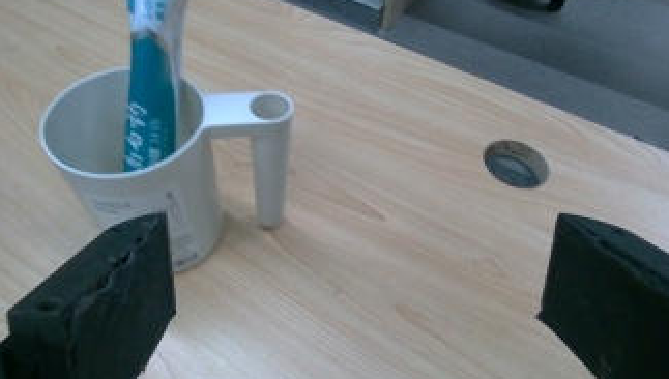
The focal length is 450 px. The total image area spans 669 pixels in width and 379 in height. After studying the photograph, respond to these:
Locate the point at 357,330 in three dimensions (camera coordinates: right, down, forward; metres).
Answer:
(0.013, 0.080, 0.255)

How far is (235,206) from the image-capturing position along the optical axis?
30.2cm

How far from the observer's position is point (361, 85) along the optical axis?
390 mm

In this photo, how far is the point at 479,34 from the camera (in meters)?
1.572

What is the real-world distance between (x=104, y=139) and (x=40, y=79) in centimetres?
18.1

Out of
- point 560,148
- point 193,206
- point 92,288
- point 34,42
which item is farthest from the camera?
point 34,42

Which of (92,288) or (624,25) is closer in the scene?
(92,288)

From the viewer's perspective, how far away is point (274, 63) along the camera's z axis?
0.401 meters

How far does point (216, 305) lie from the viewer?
0.841 ft

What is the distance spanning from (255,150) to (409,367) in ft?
0.471

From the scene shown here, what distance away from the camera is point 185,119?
23.5cm

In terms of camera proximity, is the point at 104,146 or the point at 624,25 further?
the point at 624,25

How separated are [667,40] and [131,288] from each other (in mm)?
2055

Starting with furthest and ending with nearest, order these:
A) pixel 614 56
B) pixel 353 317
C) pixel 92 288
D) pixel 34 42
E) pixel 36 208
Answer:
pixel 614 56
pixel 34 42
pixel 36 208
pixel 353 317
pixel 92 288

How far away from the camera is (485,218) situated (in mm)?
313

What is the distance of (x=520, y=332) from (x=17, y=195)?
33.2 centimetres

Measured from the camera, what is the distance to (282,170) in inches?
9.72

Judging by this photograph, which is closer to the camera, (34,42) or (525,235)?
(525,235)

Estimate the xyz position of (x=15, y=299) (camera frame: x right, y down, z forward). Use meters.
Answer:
(-0.185, 0.064, 0.252)

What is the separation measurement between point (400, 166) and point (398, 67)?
118 millimetres

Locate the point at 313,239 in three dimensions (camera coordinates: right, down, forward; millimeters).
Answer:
(-14, 32, 291)

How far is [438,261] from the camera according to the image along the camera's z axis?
0.288 m

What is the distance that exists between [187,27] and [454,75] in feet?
0.829
